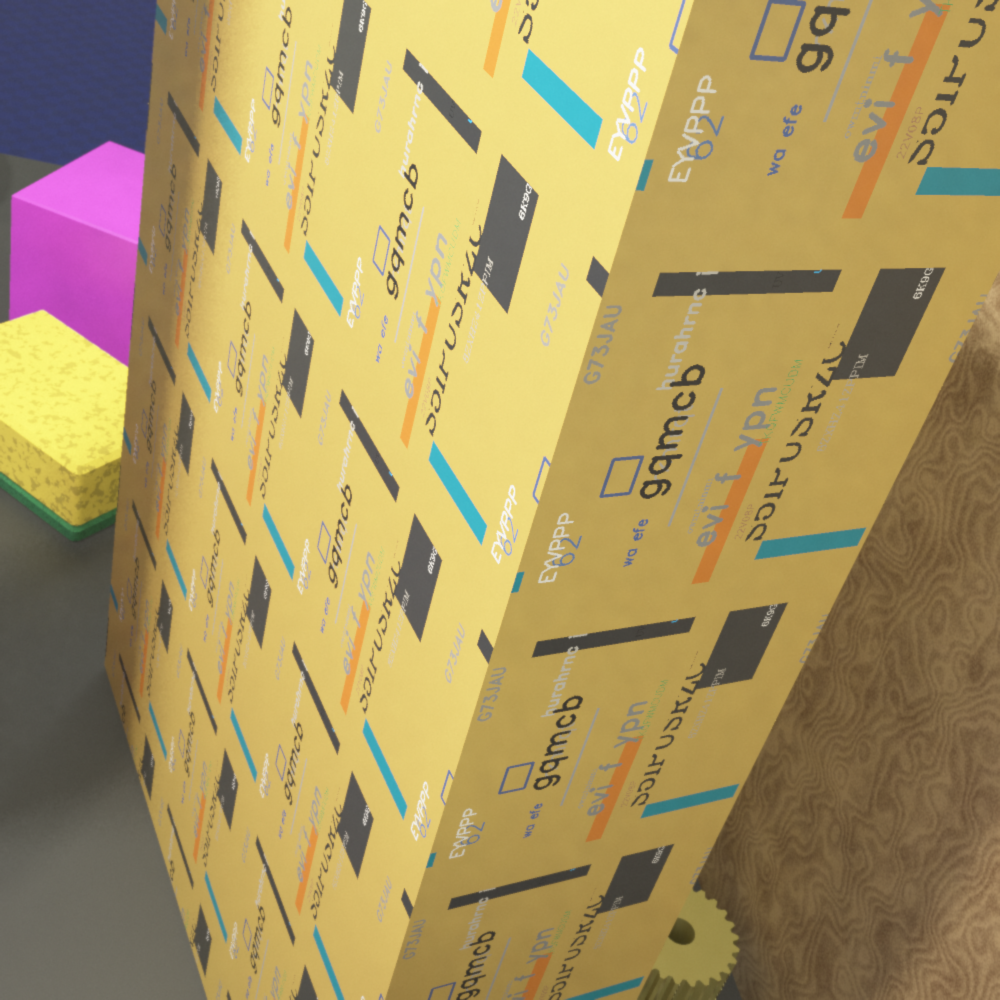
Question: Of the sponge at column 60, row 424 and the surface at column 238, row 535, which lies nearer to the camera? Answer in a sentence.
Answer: The surface at column 238, row 535 is in front.

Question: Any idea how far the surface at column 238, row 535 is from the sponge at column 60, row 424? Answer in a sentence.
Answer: I get 20.5 cm.

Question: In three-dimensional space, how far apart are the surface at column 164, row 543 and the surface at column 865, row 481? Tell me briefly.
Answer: Estimated: 20.1 cm.

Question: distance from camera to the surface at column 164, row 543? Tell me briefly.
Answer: Around 34.5 cm.

